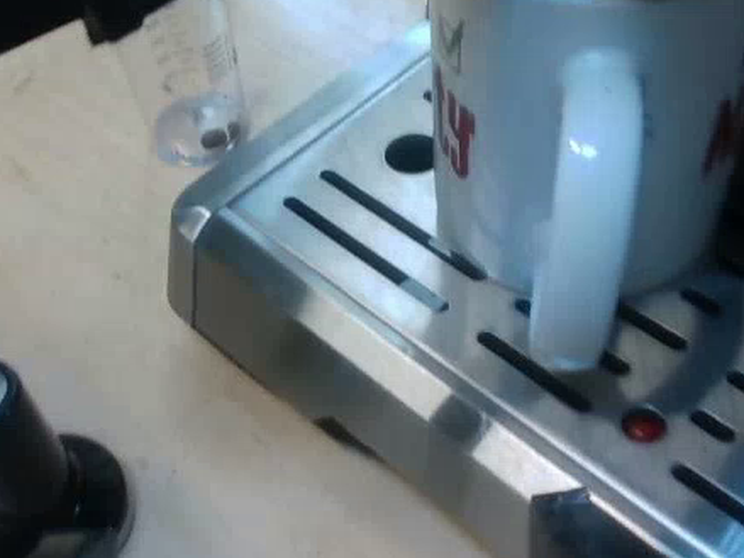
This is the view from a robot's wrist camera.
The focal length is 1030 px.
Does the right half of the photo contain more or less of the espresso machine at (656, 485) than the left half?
more

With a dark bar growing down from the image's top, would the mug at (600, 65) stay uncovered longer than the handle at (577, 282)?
no

